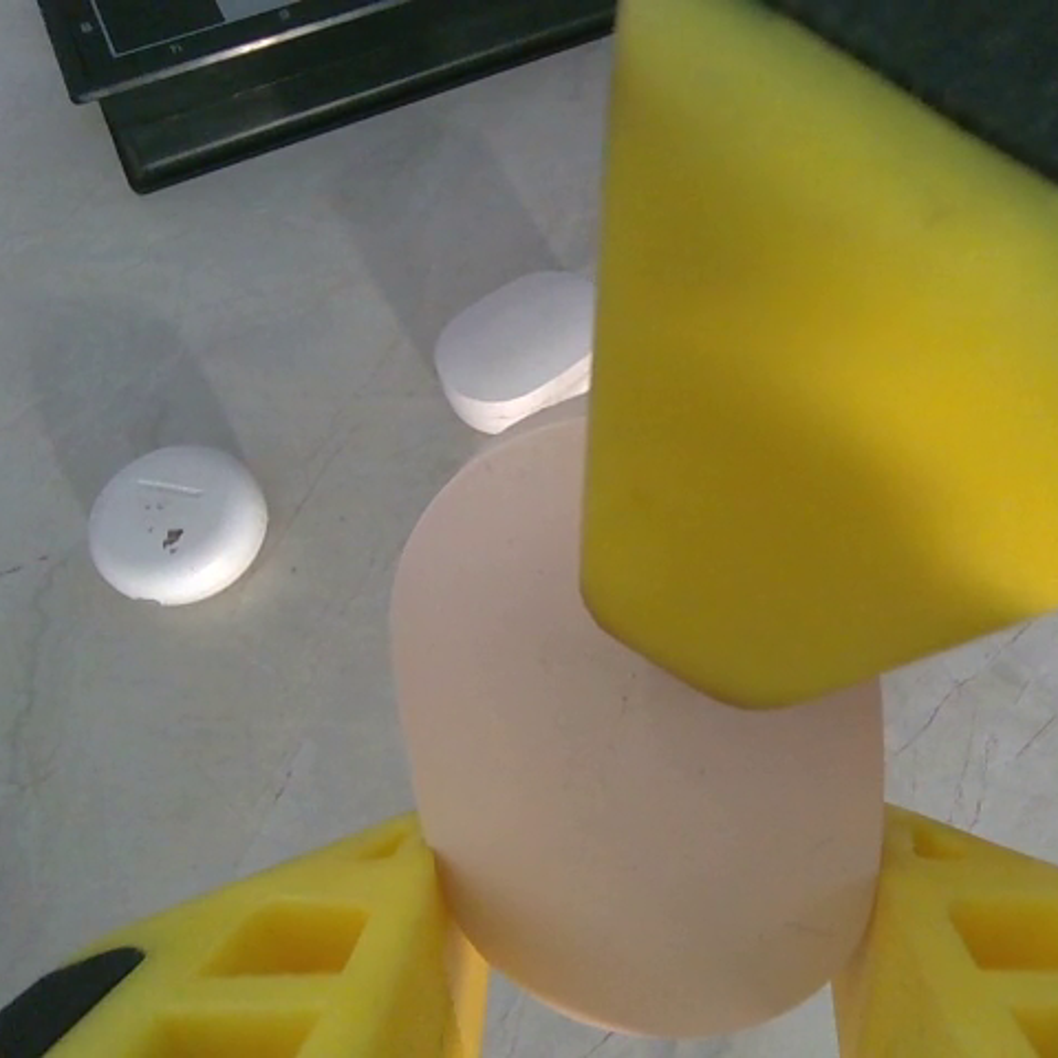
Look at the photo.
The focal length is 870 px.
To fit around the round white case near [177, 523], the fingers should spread 4.8 centimeters.
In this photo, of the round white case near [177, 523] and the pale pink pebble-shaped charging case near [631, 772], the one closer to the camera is the pale pink pebble-shaped charging case.
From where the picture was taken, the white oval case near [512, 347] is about 26.7 centimeters away.
